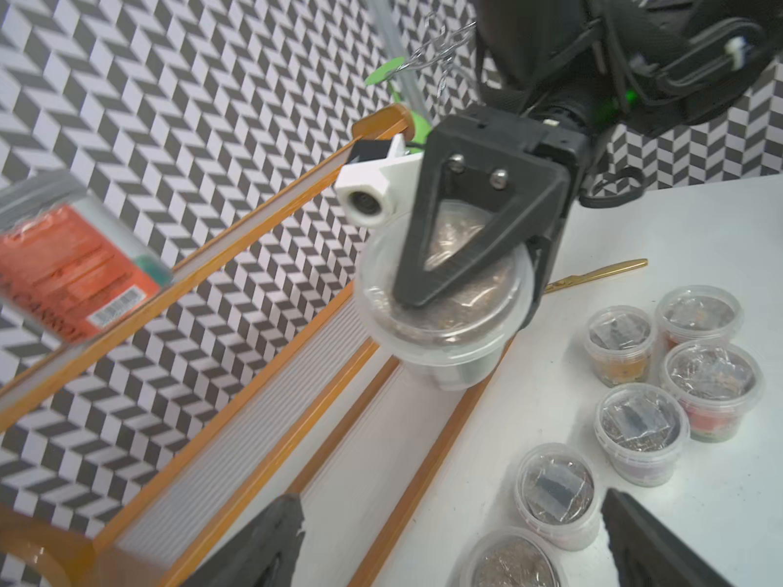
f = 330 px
For the fingers to line up with the jar located at (53, 263), the hand should shift 24.1 cm to the left.
